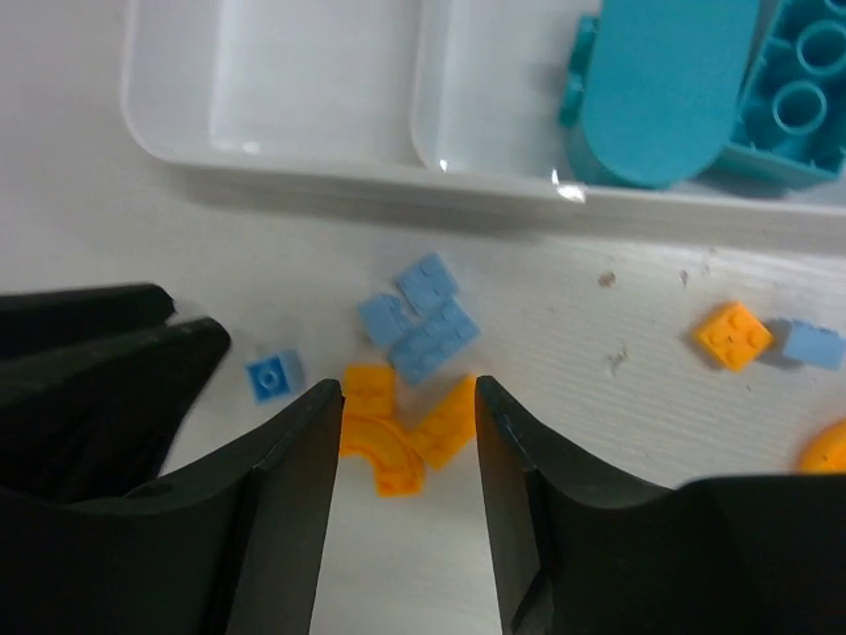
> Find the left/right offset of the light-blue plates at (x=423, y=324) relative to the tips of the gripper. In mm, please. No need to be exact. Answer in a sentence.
The side offset from the fingertips to the light-blue plates at (x=423, y=324) works out to 5 mm right.
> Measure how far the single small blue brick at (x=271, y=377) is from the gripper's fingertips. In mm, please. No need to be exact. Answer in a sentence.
The gap from the gripper tips to the single small blue brick at (x=271, y=377) is around 60 mm.
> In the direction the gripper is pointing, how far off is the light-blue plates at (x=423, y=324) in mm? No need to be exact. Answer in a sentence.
Only counting the approach direction, the light-blue plates at (x=423, y=324) is forward of the fingertip plane by 33 mm.
